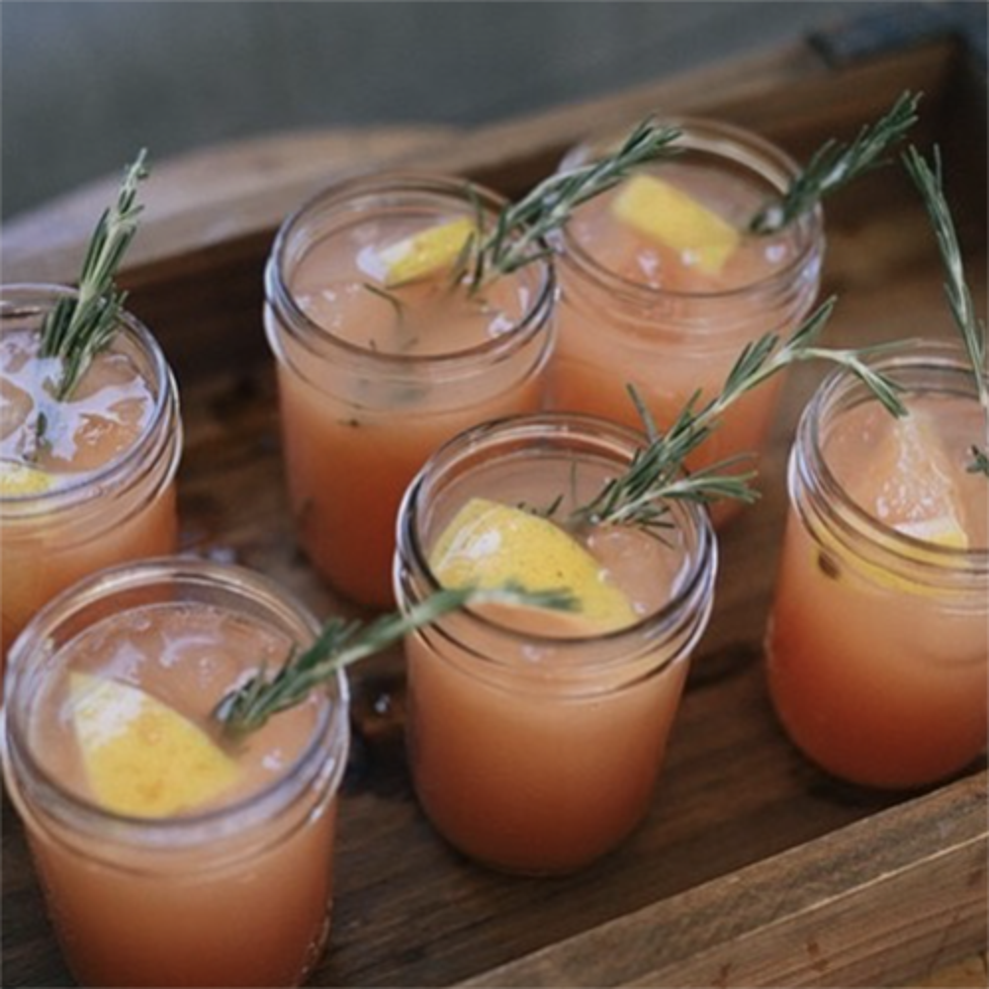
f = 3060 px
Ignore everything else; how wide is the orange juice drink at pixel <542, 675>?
about 69 mm
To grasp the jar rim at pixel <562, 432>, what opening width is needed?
about 78 mm
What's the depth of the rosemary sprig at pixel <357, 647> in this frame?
about 684 mm
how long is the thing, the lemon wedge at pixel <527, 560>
about 49 mm
